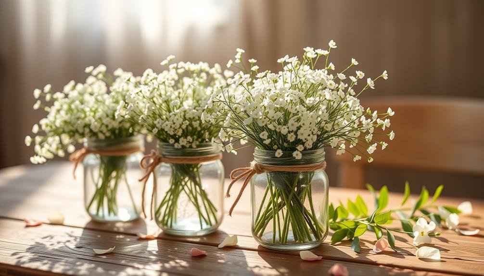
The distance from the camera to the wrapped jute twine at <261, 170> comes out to 1040mm.
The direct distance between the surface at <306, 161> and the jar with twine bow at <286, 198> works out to 57mm.
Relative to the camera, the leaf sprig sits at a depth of 1084mm.
